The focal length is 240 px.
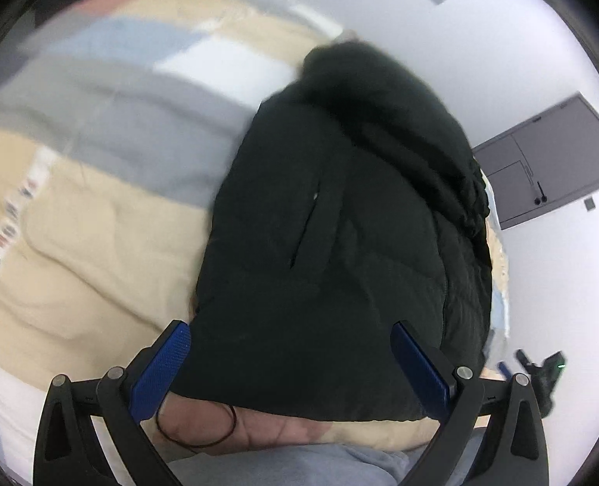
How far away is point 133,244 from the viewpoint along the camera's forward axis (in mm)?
176

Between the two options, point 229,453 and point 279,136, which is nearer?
point 229,453

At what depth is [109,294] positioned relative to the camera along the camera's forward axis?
0.153 m

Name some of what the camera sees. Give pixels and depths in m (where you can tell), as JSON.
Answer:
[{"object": "grey door", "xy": [547, 178]}, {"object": "patchwork bed cover", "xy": [94, 232], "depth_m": 0.158}, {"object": "black padded jacket", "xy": [334, 232], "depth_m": 0.240}]

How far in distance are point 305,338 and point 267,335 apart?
0.031m

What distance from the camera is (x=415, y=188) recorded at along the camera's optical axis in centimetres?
32.6

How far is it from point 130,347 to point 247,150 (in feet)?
0.708

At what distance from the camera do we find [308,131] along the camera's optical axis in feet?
0.922

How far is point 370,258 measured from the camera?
0.244m

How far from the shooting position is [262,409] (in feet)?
0.497

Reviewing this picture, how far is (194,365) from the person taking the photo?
0.478ft

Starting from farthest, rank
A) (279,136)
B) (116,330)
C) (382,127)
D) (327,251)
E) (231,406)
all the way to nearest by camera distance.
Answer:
(382,127), (279,136), (327,251), (231,406), (116,330)

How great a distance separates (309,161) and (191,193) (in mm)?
133

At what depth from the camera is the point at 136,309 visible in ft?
0.530

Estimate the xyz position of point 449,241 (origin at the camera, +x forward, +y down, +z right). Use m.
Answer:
(0.350, -0.005, 0.255)

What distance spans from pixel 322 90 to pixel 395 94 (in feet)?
0.321

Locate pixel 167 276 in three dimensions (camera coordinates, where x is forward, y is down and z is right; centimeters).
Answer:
(18.4, 2.8, -11.4)
